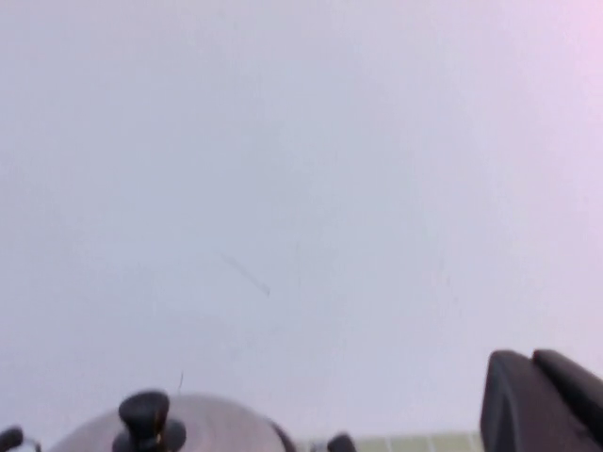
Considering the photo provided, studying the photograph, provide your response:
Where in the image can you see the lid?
(212,425)

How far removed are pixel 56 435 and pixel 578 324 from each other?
23.44 inches

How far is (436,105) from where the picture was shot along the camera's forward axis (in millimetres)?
550

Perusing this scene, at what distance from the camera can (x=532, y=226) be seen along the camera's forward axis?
0.598 metres

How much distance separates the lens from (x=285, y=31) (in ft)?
1.702

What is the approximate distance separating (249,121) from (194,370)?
0.919ft

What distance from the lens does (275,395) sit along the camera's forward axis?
65.1 cm

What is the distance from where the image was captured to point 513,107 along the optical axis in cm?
55.4

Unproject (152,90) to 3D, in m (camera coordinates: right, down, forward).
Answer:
(-0.136, -0.136, 0.530)

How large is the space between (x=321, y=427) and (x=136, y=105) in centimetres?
40.8

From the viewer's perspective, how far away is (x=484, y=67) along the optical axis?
0.540m

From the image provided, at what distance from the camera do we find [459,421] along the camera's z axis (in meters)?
0.674

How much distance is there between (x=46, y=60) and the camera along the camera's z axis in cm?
51.7

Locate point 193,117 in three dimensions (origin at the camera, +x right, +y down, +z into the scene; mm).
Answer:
(-100, -114, 541)

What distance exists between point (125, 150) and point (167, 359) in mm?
230
